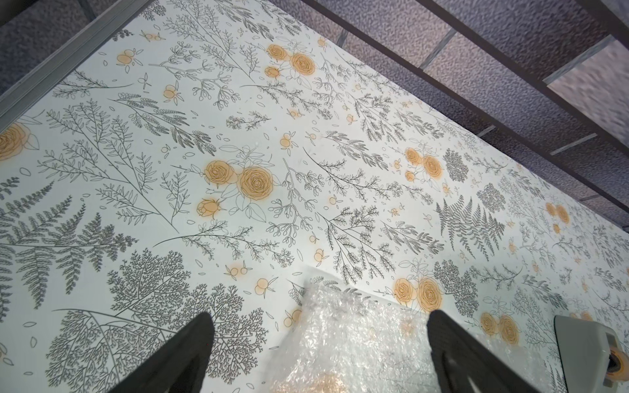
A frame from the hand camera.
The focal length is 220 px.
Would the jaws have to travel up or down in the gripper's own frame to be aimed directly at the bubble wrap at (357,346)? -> down
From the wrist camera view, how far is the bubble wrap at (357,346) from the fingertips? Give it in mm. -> 177 mm
